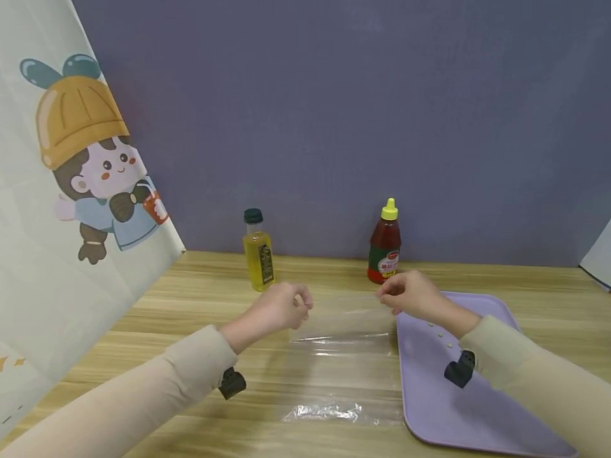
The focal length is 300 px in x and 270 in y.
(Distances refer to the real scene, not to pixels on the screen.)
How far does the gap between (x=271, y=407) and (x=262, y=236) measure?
315 millimetres

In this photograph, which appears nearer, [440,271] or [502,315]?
[502,315]

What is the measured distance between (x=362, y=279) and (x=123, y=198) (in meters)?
0.523

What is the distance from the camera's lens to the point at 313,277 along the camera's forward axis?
0.682 metres

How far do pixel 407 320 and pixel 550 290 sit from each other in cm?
34.4

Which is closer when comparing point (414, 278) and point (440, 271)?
point (414, 278)

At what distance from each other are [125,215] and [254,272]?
0.280 m

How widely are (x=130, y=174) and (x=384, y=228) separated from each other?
520mm

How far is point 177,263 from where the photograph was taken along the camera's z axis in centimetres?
76.7

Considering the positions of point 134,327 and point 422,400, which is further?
point 134,327

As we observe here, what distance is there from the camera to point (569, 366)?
277mm

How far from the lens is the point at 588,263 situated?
2.128 ft

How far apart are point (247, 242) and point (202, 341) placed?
0.284m

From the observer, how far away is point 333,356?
1.638ft

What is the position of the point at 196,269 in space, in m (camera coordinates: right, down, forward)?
(-0.257, 0.107, 0.738)

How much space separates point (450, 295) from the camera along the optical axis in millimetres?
594

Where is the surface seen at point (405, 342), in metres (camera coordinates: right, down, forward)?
(0.173, 0.219, 0.500)

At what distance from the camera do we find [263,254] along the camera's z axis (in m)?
0.609

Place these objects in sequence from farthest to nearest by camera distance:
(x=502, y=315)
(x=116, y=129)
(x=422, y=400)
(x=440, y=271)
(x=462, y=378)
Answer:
(x=440, y=271), (x=116, y=129), (x=502, y=315), (x=422, y=400), (x=462, y=378)

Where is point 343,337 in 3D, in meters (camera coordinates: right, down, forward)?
(0.068, 0.217, 0.526)

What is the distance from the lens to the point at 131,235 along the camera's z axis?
64.2 cm

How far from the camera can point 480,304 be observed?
22.13 inches

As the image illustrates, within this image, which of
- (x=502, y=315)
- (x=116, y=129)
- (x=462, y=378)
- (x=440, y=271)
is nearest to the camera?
(x=462, y=378)
